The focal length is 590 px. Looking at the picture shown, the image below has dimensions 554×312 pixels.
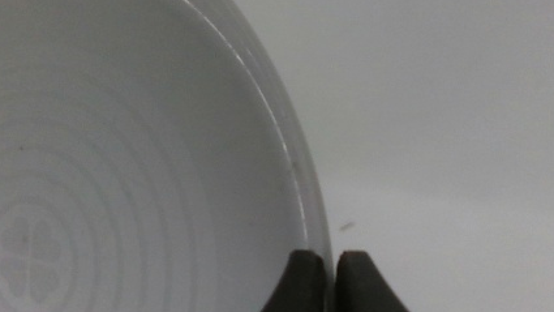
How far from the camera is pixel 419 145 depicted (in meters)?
0.25

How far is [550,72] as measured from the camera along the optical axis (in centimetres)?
23.3

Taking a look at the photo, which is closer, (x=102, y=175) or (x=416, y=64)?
(x=102, y=175)

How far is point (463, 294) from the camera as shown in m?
0.24

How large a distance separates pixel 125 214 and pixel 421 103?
0.469 feet

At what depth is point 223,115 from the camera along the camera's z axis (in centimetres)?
15.3

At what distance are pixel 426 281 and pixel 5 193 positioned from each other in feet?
0.53

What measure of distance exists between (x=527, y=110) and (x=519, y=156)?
0.061ft

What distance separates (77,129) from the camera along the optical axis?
0.16 metres

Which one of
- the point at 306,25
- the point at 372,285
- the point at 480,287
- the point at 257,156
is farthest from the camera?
the point at 306,25

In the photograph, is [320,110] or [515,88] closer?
[515,88]

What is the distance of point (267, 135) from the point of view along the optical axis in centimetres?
27.7

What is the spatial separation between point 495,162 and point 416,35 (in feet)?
0.21

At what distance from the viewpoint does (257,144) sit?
5.99 inches

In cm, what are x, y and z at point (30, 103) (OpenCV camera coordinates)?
(-6.9, -1.5, 16.8)

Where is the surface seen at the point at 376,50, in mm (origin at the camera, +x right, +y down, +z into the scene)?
(45, -48, 263)

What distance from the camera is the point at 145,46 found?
15.7cm

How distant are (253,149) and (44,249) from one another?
0.07 m

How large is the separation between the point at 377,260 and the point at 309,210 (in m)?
0.04

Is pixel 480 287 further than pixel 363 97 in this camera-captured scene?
No

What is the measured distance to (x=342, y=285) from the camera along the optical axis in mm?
102

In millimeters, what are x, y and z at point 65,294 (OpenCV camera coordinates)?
(-59, 39, 168)

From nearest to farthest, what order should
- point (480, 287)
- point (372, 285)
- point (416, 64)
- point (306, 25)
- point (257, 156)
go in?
point (372, 285)
point (257, 156)
point (480, 287)
point (416, 64)
point (306, 25)
